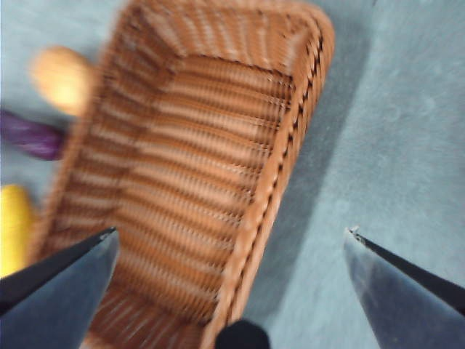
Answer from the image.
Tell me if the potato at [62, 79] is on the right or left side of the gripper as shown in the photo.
left
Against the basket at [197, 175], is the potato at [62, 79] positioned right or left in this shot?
left
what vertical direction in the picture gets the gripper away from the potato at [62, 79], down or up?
down
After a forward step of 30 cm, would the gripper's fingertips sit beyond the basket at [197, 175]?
yes
